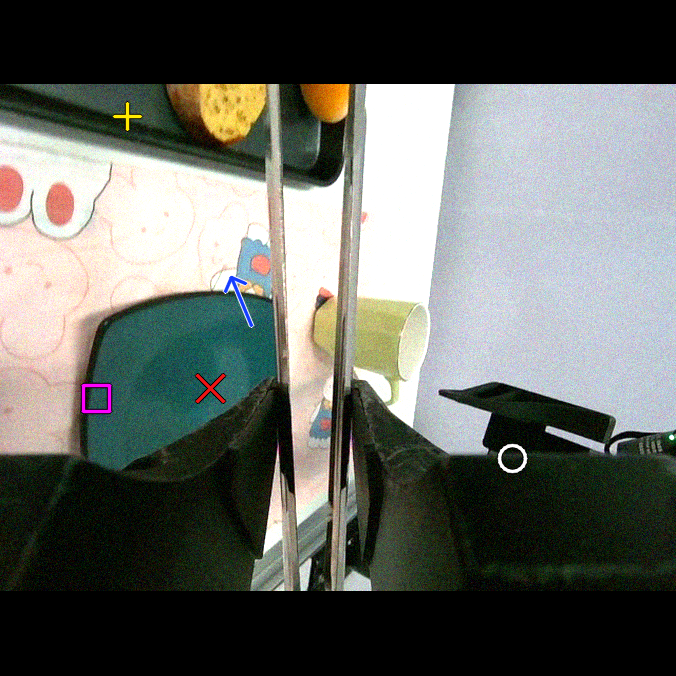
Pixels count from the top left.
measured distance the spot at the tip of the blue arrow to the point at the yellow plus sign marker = 136 millimeters
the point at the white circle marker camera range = 34 millimeters
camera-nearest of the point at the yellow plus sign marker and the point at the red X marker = The point at the yellow plus sign marker
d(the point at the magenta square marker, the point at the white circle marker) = 269 millimeters
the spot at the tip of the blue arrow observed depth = 349 millimeters
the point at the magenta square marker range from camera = 250 millimeters
